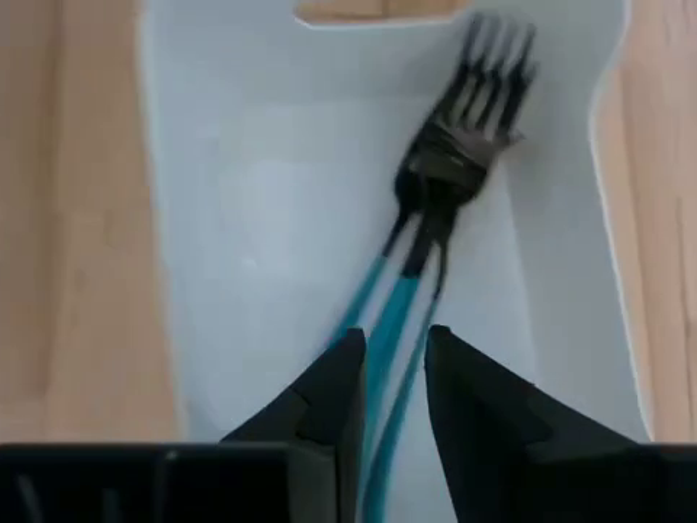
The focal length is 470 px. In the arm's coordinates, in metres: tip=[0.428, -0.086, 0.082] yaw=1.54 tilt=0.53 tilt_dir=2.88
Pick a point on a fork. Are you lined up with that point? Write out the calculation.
Fork: pixel (466, 132)
Spot straight below the gripper: (353, 341)
Offset right in the image: about 0.033 m
Offset up in the image: about 0.071 m
Image right, in the arm's axes = (cos(yaw), sin(yaw)) = (cos(1.54), sin(1.54)) = (0.031, 1.000)
Image up, in the arm's axes = (-sin(yaw), cos(yaw)) = (-1.000, 0.031)
Move = offset right * image right + offset up * image up = 0.033 * (0.031, 1.000) + 0.071 * (-1.000, 0.031) = (-0.070, 0.035) m
New position = tip + move = (0.428, -0.086) + (-0.070, 0.035) = (0.358, -0.051) m
Length of the move = sqrt((-0.070)^2 + 0.035^2) = 0.078 m
Lined up (within 0.02 m)? 0.078 >= 0.02, so no
